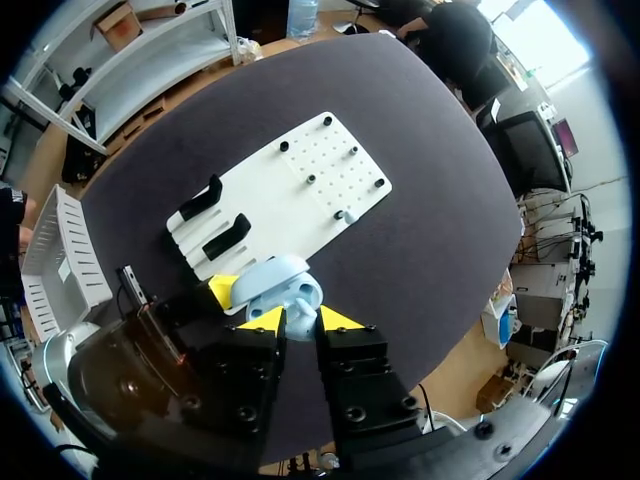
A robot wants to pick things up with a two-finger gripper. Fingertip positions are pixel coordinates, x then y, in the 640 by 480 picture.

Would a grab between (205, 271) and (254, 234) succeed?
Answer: No

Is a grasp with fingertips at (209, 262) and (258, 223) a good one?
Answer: Yes

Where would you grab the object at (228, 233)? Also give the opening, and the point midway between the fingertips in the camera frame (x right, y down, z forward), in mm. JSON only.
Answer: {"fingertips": [[209, 263], [253, 215]], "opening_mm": 84, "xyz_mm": [-96, 8, 252]}

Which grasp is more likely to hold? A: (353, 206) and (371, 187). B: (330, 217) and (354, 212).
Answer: B

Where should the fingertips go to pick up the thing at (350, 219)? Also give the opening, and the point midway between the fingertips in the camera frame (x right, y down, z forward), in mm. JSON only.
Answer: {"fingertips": [[330, 225], [356, 211]], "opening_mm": 41, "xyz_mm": [46, -19, 272]}

